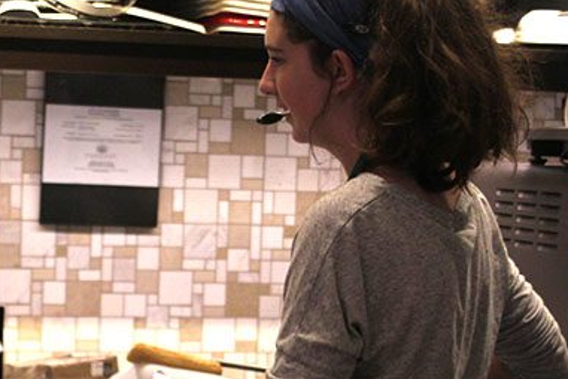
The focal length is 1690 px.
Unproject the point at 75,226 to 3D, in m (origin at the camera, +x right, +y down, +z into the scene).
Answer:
(-0.41, 0.07, 3.29)

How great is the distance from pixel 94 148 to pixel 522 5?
928mm

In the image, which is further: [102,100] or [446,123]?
[102,100]

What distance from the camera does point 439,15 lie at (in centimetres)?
187

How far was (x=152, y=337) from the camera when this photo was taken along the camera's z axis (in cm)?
336

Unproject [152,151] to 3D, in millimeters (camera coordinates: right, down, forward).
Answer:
(-257, -75, 3325)

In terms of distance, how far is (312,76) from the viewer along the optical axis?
6.36ft

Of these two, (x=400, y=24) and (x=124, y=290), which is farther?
(x=124, y=290)

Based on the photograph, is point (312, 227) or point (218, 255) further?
point (218, 255)

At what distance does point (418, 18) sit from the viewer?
1871 mm

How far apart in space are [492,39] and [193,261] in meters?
1.54

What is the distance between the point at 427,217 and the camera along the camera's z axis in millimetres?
1890

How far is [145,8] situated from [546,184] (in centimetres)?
90

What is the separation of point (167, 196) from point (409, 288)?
5.07 ft

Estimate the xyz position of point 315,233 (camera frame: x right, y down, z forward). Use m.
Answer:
(0.03, 0.05, 1.85)

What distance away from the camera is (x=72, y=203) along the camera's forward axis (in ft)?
10.7

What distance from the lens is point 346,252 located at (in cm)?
184

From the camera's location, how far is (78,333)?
10.9 ft

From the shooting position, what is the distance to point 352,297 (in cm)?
184

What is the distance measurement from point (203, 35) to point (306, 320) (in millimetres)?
1293

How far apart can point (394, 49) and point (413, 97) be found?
57 mm
